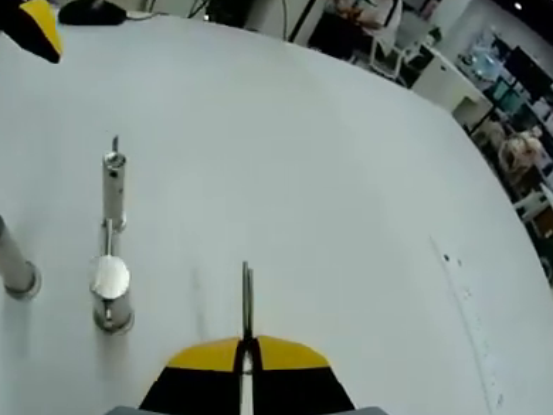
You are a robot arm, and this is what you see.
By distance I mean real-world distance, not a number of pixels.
**So how far is the spot at pixel (342, 65) from the spot at pixel (90, 68)?**
Around 0.504 metres.

**I want to know how far the spot at pixel (478, 217) is from the camera.**
Around 0.482 metres.

**distance from camera to the spot at pixel (90, 68)?**
Around 0.264 metres.

**Which is the closer of the two, the spot at pixel (420, 36) or the spot at pixel (270, 114)?**
The spot at pixel (270, 114).

